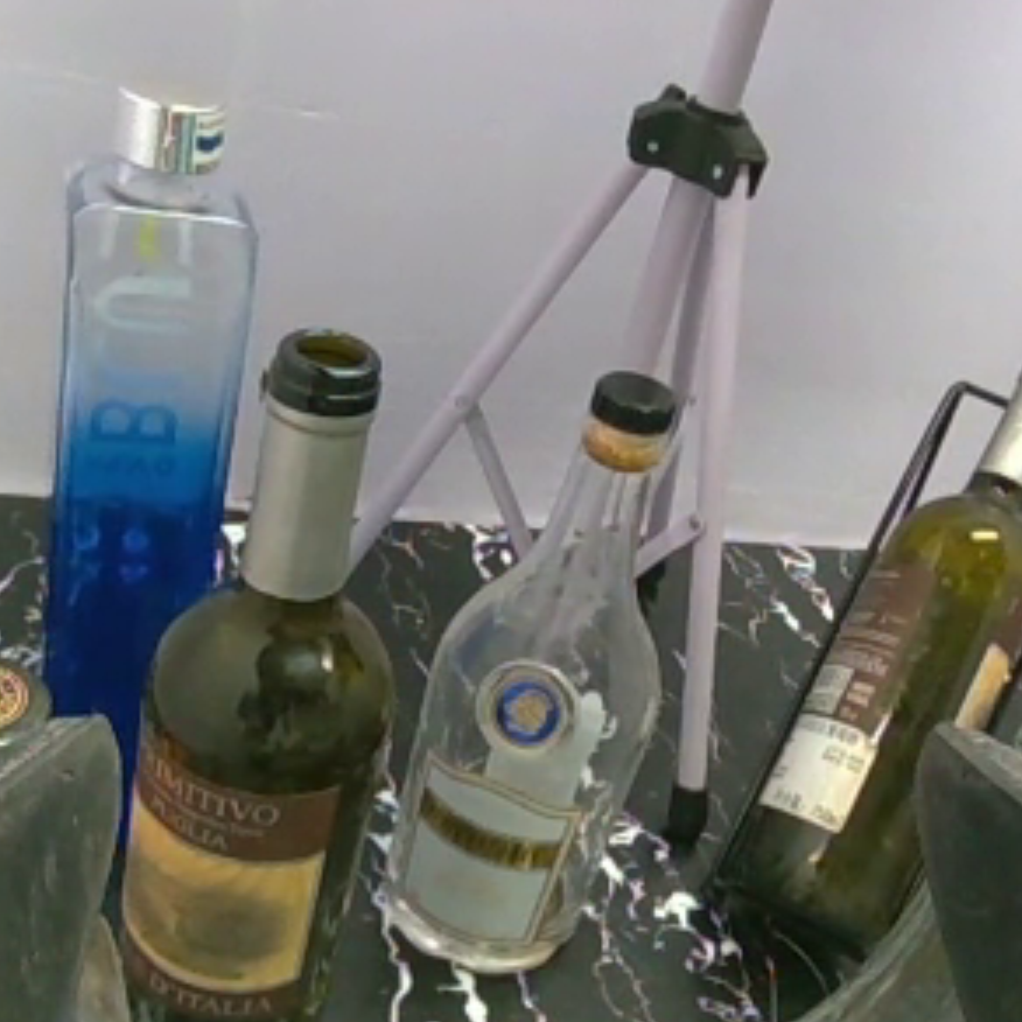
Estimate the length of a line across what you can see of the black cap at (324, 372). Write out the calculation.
True size ≈ 2.8 cm
Opposite edges: (267, 372), (379, 372)
Apparent size = 379 − 267 = 112 px
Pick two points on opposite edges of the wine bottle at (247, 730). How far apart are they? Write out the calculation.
True size ≈ 6.9 cm
Opposite edges: (146, 716), (385, 750)
Apparent size = √((385 − 146)² + (750 − 716)²) = 241 px
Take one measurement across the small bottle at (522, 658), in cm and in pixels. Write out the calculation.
True size ≈ 8.5 cm
Opposite edges: (449, 629), (657, 712)
Apparent size = √((657 − 449)² + (712 − 629)²) = 224 px
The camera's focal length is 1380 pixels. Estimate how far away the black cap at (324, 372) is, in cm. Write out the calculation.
Distance = focal length × true size / apparent size = 1380 × 2.8 / 112 = 34.5 cm
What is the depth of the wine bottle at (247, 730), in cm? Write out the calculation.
Distance = focal length × true size / apparent size = 1380 × 6.9 / 241 = 39.5 cm
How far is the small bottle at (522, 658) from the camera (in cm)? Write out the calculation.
Distance = focal length × true size / apparent size = 1380 × 8.5 / 224 = 52.4 cm
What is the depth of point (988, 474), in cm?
62.9
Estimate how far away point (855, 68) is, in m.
0.77
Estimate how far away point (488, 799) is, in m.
0.52
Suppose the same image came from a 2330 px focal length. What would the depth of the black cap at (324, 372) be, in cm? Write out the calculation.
Distance = focal length × true size / apparent size = 2330 × 2.8 / 112 = 58.2 cm
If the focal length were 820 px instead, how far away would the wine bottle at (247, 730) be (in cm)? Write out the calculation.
Distance = focal length × true size / apparent size = 820 × 6.9 / 241 = 23.5 cm
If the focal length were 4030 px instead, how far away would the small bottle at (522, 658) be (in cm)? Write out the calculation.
Distance = focal length × true size / apparent size = 4030 × 8.5 / 224 = 152.9 cm
